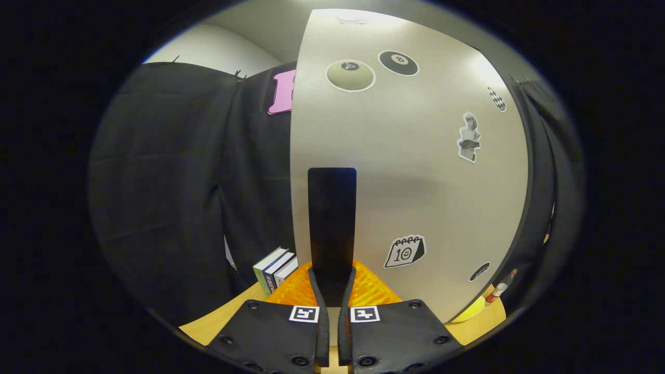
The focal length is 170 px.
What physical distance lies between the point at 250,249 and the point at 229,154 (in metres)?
0.444

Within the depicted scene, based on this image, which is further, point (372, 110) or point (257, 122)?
point (257, 122)

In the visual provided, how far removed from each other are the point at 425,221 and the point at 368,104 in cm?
12.5

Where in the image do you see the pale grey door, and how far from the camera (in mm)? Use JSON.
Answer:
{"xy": [415, 172], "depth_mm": 130}

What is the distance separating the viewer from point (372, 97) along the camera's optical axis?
11.7 centimetres

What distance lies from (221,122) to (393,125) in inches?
28.15

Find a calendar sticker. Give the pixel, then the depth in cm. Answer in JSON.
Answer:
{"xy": [405, 251], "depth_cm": 14.2}

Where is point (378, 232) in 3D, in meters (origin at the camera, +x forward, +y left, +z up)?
(0.137, -0.036, -0.038)

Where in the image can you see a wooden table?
(218, 322)

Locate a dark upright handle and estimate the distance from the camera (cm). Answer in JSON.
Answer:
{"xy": [332, 223], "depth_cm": 11.1}

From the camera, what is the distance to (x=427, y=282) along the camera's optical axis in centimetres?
15.0

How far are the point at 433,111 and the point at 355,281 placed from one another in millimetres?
171

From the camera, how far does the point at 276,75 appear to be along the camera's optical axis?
0.496 metres

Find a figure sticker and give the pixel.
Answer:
(469,137)

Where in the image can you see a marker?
(500, 289)

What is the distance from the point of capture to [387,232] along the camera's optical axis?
0.451ft

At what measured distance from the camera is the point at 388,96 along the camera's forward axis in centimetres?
11.7

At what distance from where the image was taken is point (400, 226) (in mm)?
137

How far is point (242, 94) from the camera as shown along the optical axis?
20.71 inches

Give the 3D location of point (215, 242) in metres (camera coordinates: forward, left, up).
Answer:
(0.533, 0.490, -0.227)

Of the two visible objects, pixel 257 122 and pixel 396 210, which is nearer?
pixel 396 210

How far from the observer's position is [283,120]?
529 millimetres

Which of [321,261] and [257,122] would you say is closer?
[321,261]
